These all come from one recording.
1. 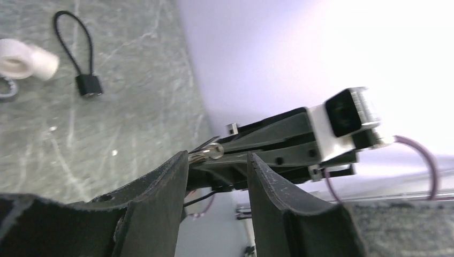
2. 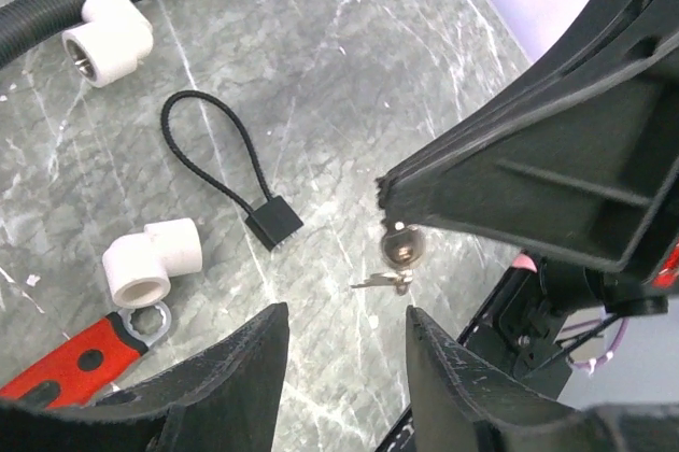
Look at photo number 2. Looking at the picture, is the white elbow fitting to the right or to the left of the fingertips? left
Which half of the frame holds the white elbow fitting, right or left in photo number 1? left
